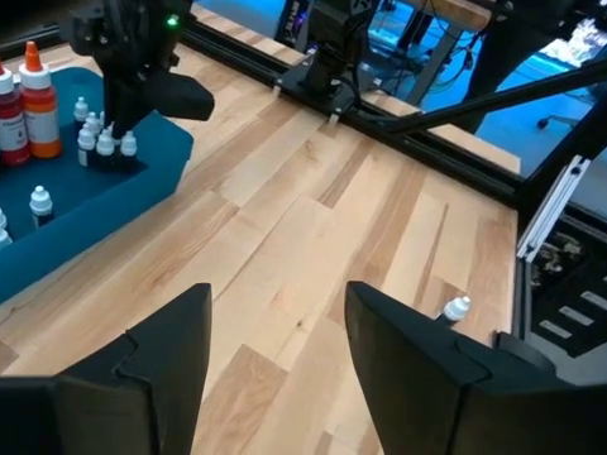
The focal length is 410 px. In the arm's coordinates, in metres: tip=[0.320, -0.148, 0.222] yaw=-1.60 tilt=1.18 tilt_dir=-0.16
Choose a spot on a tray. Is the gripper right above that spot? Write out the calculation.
Tray: pixel (103, 200)
Where the gripper would land: below the picture
Gap right in the picture: about -0.087 m
Gap up in the picture: about 0.213 m
Picture right, in the arm's axes = (cos(yaw), sin(yaw)) = (cos(-1.60), sin(-1.60)) = (-0.029, -1.000)
Picture up, in the arm's axes = (-sin(yaw), cos(yaw)) = (1.000, -0.029)
Move = gap right * picture right + gap up * picture up = -0.087 * (-0.029, -1.000) + 0.213 * (1.000, -0.029) = (0.216, 0.081) m
New position = tip + move = (0.320, -0.148) + (0.216, 0.081) = (0.536, -0.067) m
Length of the move = sqrt(0.216^2 + 0.081^2) = 0.231 m
Lined up (within 0.02 m)? 0.231 >= 0.02, so no
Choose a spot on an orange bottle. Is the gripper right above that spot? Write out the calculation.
Orange bottle: pixel (41, 103)
Where the gripper would land: below the picture
Gap right in the picture: about -0.174 m
Gap up in the picture: about 0.316 m
Picture right, in the arm's axes = (cos(yaw), sin(yaw)) = (cos(-1.60), sin(-1.60)) = (-0.029, -1.000)
Picture up, in the arm's axes = (-sin(yaw), cos(yaw)) = (1.000, -0.029)
Move = gap right * picture right + gap up * picture up = -0.174 * (-0.029, -1.000) + 0.316 * (1.000, -0.029) = (0.321, 0.165) m
New position = tip + move = (0.320, -0.148) + (0.321, 0.165) = (0.641, 0.017) m
Length of the move = sqrt(0.321^2 + 0.165^2) = 0.361 m
Lined up (within 0.02 m)? 0.361 >= 0.02, so no
